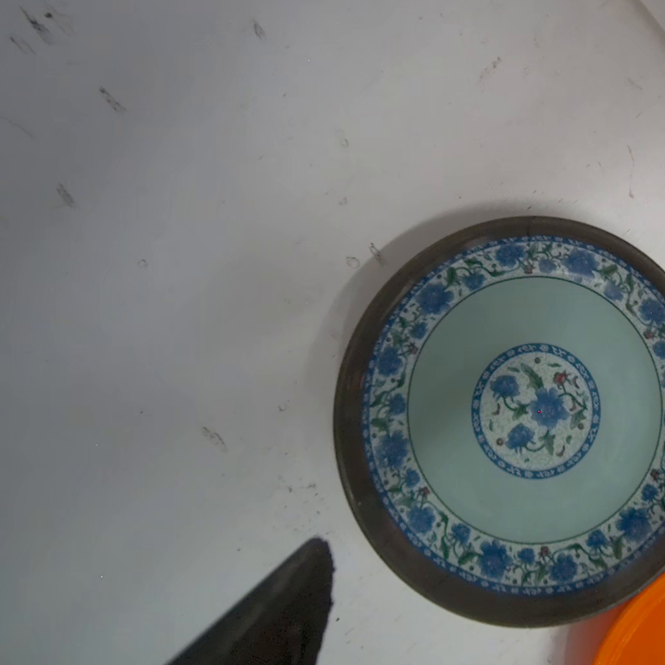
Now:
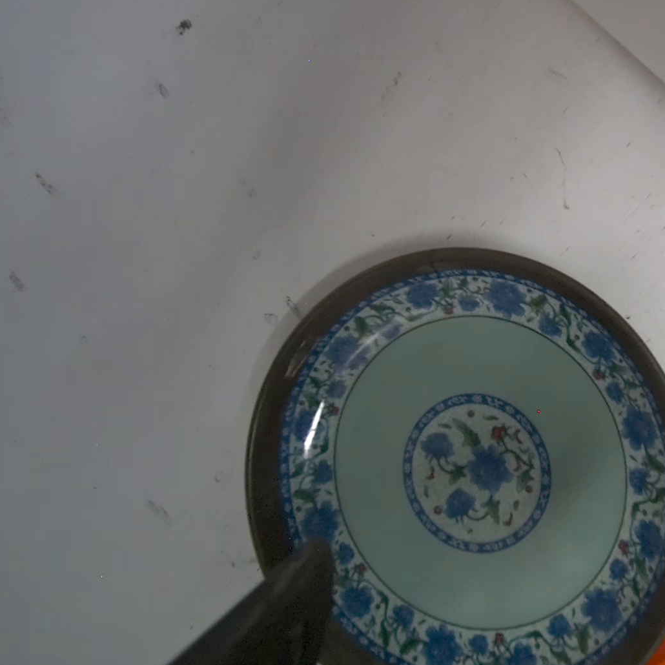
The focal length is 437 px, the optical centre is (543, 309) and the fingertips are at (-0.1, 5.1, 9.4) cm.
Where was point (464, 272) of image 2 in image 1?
[552, 238]
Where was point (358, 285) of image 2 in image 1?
[456, 239]
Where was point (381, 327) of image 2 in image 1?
[467, 279]
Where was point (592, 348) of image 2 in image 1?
[647, 313]
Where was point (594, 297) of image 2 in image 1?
[660, 270]
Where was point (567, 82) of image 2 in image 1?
[642, 92]
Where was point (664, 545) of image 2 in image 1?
out of view
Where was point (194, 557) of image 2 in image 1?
[251, 481]
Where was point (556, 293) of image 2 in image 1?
[627, 264]
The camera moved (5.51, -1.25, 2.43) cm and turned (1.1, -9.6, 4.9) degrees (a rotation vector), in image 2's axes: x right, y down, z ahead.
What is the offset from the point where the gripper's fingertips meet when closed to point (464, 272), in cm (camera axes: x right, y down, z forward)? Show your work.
Match in image 1: (552, 238)
Lens distortion: small
Corrected for the turn = (552, 238) rotated by (-1.1, 9.6, -4.9) degrees = (620, 242)
Shift in x = 620 − 464 = 156 px
Pixels from centre = 620 − 543 = 77 px
Depth = (focal length × move right − pixels from centre × move ahead) ÷ shift = (437 × 5.51 − 77 × 2.43) ÷ 156 = (2407.87 − 187.11) ÷ 156 = 2220.76 ÷ 156 = 14.2 cm
Right of the camera = (x − centre x) × depth ÷ focal length = (464 − 543) × 14.2 ÷ 437 = -2.6 cm
Down from the camera = (y − centre y) × depth ÷ focal length = (272 − 309) × 14.2 ÷ 437 = -1.2 cm
From the fingertips = (right, down, depth) − fingertips = (-2.6, -1.2, 14.2) − (-0.1, 5.1, 9.4) = (-2.5, -6.3, 4.8) cm
Between the fingers? no
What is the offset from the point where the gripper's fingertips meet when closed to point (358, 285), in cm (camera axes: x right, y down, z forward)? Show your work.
Match in image 1: (456, 239)
Lens distortion: small
Corrected for the turn = (456, 239) rotated by (-1.1, 9.6, -4.9) degrees = (525, 253)
Shift in x = 525 − 358 = 167 px
Pixels from centre = 525 − 543 = -18 px
Depth = (focal length × move right − pixels from centre × move ahead) ÷ shift = (437 × 5.51 − (-18) × 2.43) ÷ 167 = (2407.87 − (-43.74)) ÷ 167 = 2451.61 ÷ 167 = 14.7 cm
Right of the camera = (x − centre x) × depth ÷ focal length = (358 − 543) × 14.7 ÷ 437 = -6.2 cm
Down from the camera = (y − centre y) × depth ÷ focal length = (285 − 309) × 14.7 ÷ 437 = -0.8 cm
From the fingertips = (right, down, depth) − fingertips = (-6.2, -0.8, 14.7) − (-0.1, 5.1, 9.4) = (-6.1, -5.9, 5.3) cm
Between the fingers? no
